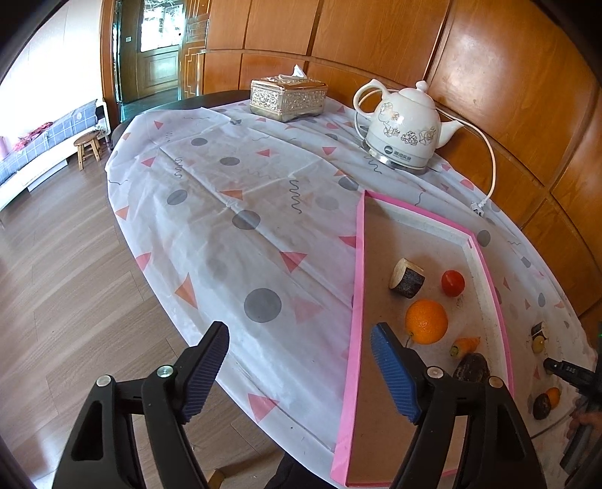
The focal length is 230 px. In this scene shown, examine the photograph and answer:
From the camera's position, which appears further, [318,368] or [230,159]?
[230,159]

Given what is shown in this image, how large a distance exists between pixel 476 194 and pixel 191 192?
1.896ft

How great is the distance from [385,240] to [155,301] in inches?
30.31

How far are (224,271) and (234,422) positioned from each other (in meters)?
0.55

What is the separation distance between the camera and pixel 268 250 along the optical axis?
0.739 ft

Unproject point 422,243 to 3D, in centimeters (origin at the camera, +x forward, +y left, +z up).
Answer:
(27.4, -16.2, 2.4)

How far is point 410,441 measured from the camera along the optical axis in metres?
0.13

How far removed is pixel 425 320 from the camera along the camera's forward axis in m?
0.17

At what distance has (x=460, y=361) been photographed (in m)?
0.18

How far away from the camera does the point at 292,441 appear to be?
5.66 inches

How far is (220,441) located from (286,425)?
0.53 meters

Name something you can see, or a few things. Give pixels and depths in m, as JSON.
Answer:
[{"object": "red fruit", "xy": [453, 283], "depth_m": 0.217}, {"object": "pink-rimmed tray", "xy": [359, 263], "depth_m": 0.205}, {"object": "white flowered kettle", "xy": [404, 128], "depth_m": 0.349}, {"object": "metallic tissue box", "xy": [288, 93], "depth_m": 0.415}, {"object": "bark-covered chunk", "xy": [406, 278], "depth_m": 0.195}, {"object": "small carrot", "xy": [464, 345], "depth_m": 0.169}]

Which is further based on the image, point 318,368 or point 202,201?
point 202,201

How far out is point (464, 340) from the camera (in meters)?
0.17

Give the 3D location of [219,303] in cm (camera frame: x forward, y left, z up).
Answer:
(19.2, 7.0, -3.7)

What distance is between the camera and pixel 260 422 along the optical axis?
0.15 meters

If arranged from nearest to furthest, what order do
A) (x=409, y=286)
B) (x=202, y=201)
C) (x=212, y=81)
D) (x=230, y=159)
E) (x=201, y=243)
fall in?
(x=409, y=286), (x=201, y=243), (x=202, y=201), (x=230, y=159), (x=212, y=81)

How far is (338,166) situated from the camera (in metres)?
0.35
